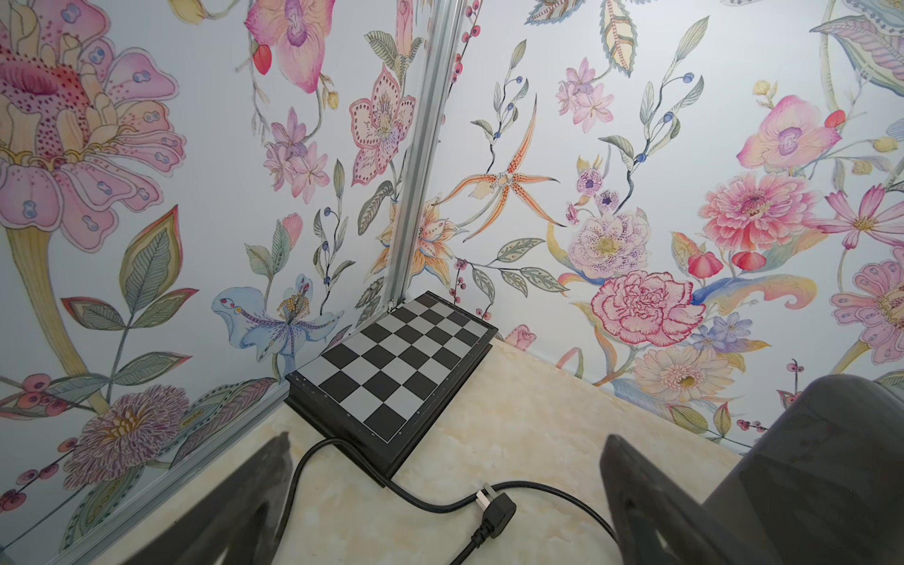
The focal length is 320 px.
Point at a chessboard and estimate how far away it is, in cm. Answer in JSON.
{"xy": [372, 393], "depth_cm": 37.7}
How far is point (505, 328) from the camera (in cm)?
63.5
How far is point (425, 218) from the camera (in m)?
0.626
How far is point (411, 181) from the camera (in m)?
0.579
